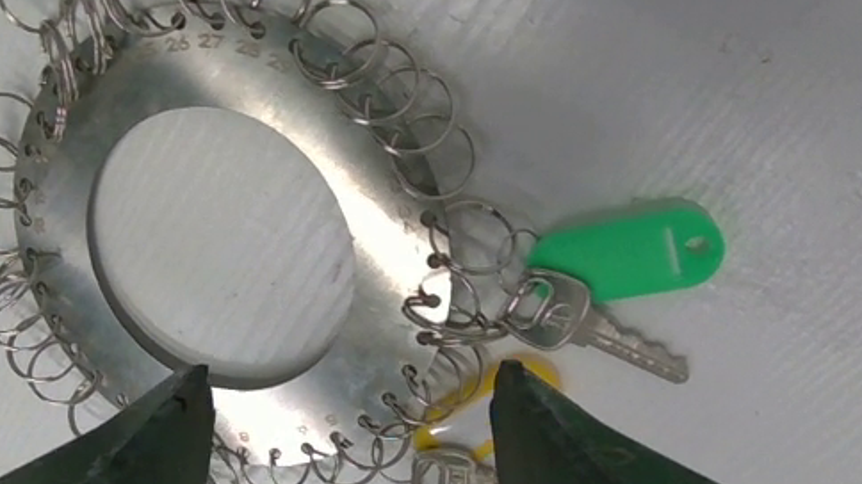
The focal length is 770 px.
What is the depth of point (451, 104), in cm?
19.6
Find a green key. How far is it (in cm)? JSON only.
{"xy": [647, 251], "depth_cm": 19.4}
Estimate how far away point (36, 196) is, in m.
0.24
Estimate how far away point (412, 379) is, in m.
0.23
